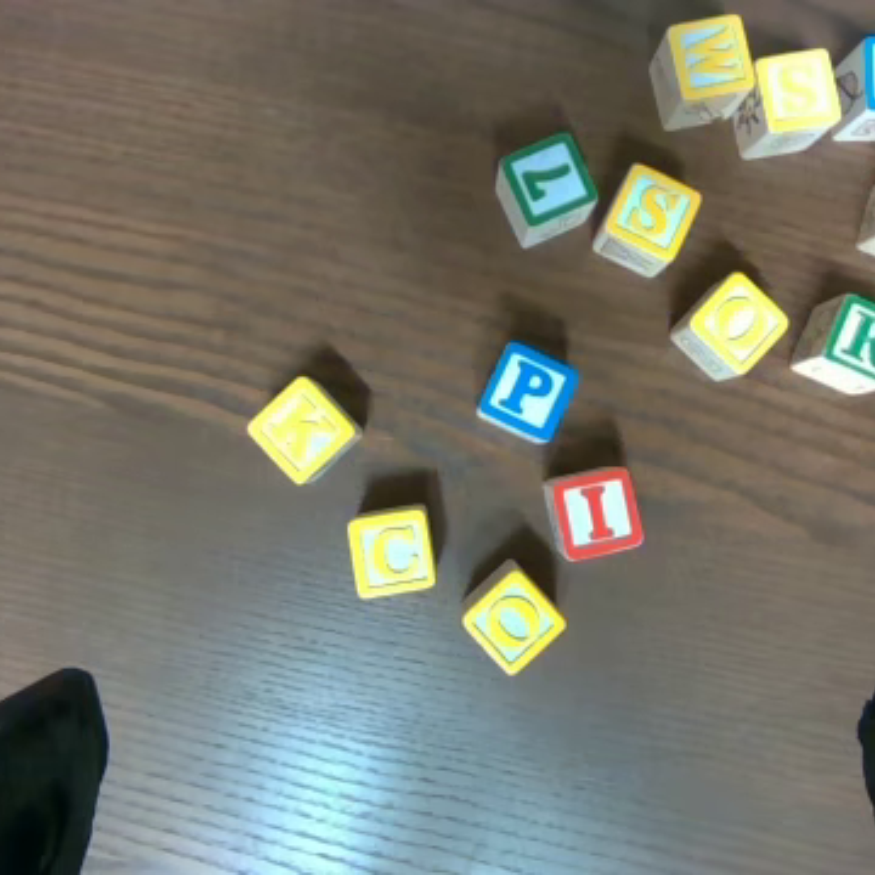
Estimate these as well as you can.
How big is the gap between the gripper tips and the blue block near [533, 385]? No need to be exact. Spell it out.
Answer: Twenty-one centimetres
How big is the gap between the gripper tips and the yellow block near [387, 535]? No need to be exact. Spell it out.
Answer: Twenty centimetres
